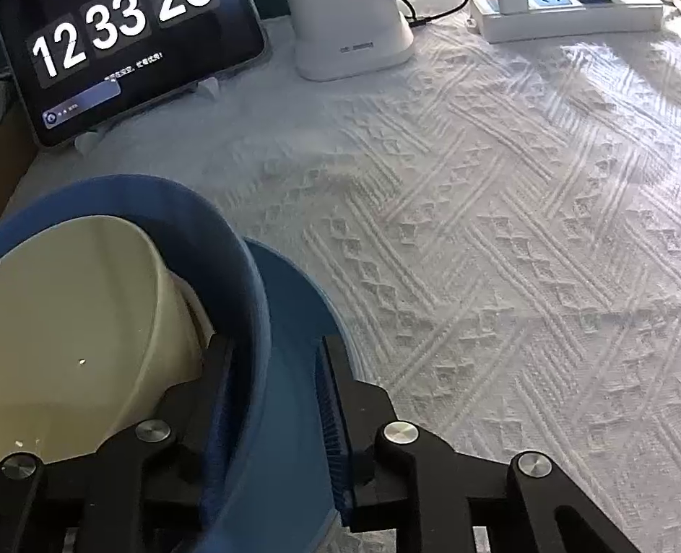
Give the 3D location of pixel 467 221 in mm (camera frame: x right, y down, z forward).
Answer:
(70, -28, 234)

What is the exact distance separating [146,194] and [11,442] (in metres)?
0.105

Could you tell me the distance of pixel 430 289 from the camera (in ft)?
0.719

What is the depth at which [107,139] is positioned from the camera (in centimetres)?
36.0

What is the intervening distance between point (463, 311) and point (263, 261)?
0.098 m

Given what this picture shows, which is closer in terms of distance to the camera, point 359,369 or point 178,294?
point 178,294

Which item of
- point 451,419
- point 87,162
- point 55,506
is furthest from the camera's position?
point 87,162

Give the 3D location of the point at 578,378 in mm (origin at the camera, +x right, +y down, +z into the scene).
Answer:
(108, 48, 176)

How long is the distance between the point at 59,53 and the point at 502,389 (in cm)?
44.0

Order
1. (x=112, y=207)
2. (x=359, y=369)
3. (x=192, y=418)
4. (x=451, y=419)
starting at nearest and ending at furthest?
(x=192, y=418)
(x=112, y=207)
(x=451, y=419)
(x=359, y=369)

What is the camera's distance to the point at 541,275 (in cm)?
20.7

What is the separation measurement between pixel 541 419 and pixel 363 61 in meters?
0.284

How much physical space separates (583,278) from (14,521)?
0.762ft

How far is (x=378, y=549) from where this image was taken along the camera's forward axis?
0.159 m

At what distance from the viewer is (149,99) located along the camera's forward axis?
13.88 inches

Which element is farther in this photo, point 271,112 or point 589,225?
point 271,112

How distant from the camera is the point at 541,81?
27.9 cm

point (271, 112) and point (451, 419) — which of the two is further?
point (271, 112)

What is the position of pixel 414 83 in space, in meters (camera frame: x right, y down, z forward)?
(0.059, -0.142, 0.308)

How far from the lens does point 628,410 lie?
0.530 feet

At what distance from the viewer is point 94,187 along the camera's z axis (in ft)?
0.507

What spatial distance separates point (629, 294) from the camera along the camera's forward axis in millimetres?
188

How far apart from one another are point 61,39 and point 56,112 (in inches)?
2.90
